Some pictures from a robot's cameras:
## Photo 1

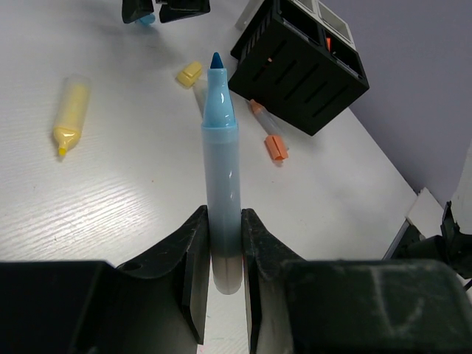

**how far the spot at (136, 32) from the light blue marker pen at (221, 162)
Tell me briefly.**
Best guess: 38.8 cm.

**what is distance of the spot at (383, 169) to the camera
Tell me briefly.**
Maybe 63.9 cm.

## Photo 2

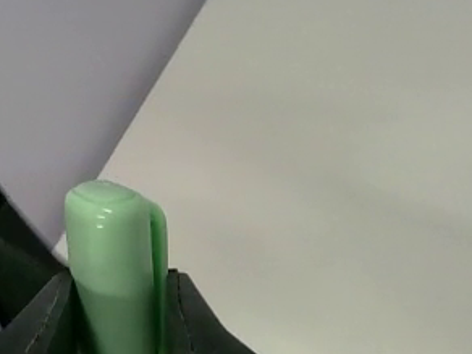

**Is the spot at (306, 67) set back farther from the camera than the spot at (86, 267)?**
Yes

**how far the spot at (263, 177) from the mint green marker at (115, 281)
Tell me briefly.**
Close to 38.4 cm.

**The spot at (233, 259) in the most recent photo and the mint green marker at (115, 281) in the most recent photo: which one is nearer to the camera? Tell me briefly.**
The mint green marker at (115, 281) in the most recent photo is the nearer one.

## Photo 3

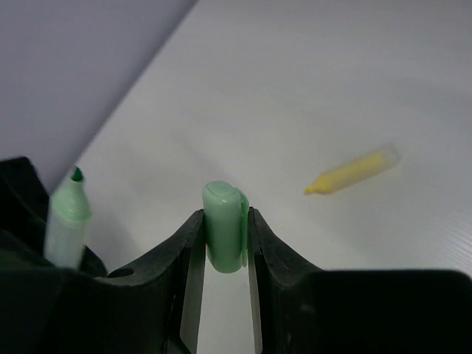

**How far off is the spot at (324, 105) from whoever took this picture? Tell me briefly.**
It's about 36.9 cm away.

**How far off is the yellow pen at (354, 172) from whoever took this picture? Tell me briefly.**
It's 30.7 cm away.

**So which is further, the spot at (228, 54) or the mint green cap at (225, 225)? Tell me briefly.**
It would be the spot at (228, 54).

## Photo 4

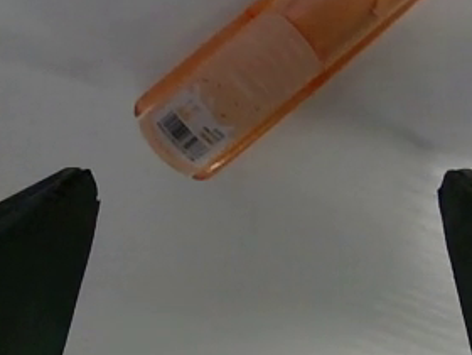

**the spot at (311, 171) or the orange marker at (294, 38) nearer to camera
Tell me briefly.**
I'd say the orange marker at (294, 38).

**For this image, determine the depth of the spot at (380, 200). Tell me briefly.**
I'd estimate 17.0 cm.

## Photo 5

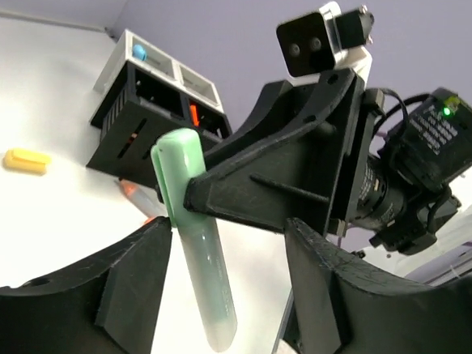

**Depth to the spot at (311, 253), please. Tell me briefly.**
Depth: 9.7 cm.

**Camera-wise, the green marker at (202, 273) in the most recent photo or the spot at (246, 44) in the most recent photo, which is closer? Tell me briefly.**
The green marker at (202, 273) in the most recent photo is nearer.

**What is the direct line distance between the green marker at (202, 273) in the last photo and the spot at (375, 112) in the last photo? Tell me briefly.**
They're about 13.5 cm apart.

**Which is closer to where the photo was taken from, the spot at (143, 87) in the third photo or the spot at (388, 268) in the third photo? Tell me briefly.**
The spot at (388, 268) in the third photo is the nearer one.

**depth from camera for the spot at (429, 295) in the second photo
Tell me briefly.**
36.6 cm, roughly.

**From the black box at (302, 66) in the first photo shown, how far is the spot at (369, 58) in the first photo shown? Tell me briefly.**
approx 37.3 cm

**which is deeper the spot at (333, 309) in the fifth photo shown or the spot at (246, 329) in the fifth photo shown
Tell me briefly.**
The spot at (246, 329) in the fifth photo shown is the more distant one.

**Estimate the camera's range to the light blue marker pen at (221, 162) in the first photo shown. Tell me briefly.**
It's roughly 10.9 cm from the lens.

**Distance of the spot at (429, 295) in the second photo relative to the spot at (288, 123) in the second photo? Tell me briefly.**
It's about 20.2 cm.

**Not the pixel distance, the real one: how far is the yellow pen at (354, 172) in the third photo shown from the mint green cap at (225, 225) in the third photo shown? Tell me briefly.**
Around 22.1 cm, point to point.

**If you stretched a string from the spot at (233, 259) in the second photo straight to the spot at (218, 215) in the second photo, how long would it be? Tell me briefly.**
Best guess: 5.1 cm.

